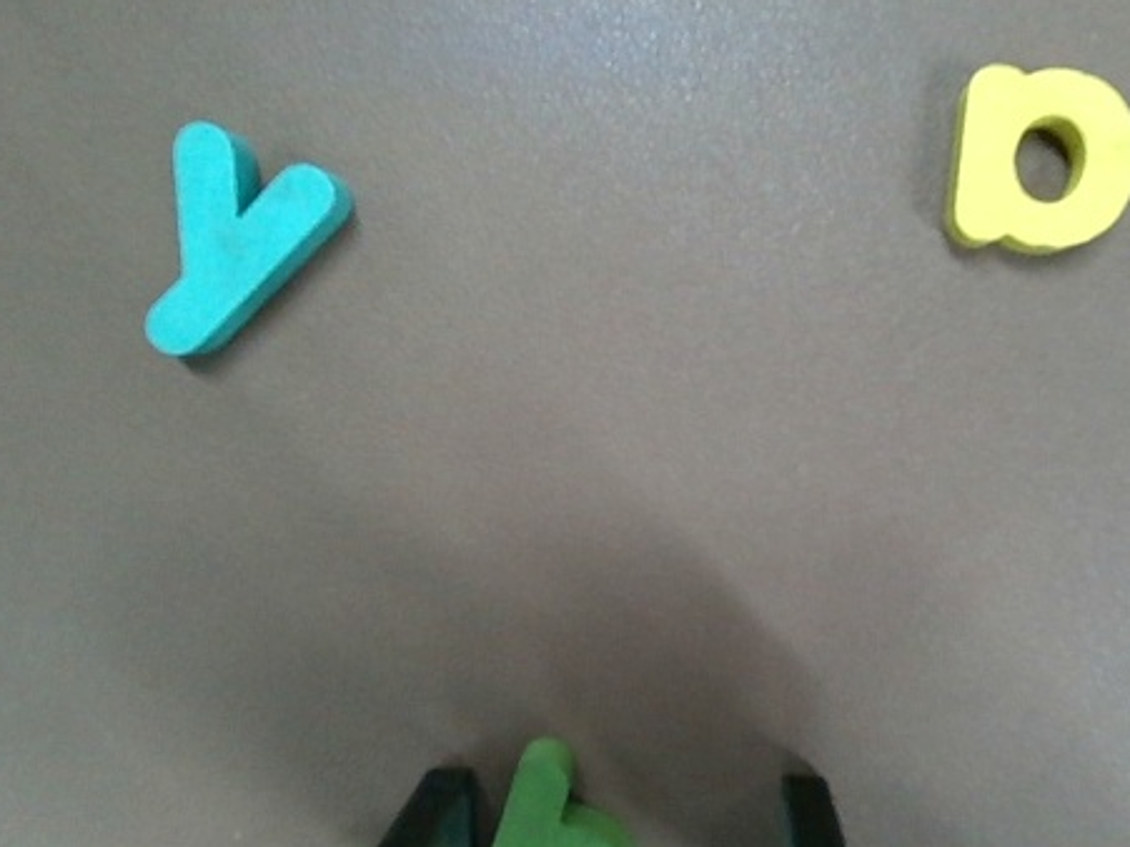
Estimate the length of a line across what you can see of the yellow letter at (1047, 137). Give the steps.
Physical size ≈ 2.5 cm
Endpoints: (1036, 250), (1055, 69)
Size in the image = √((1055 - 1036)² + (250 - 69)²) = 182 px
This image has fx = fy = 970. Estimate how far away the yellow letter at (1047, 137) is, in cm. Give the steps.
Distance = focal length · physical size / size in the image = 970 · 2.5 / 182 = 13.3 cm
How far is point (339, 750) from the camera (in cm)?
15.3
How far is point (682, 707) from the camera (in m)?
0.15
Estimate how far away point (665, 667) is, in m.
0.15
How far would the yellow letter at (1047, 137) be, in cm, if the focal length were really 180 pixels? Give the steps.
Distance = focal length · physical size / size in the image = 180 · 2.5 / 182 = 2.5 cm
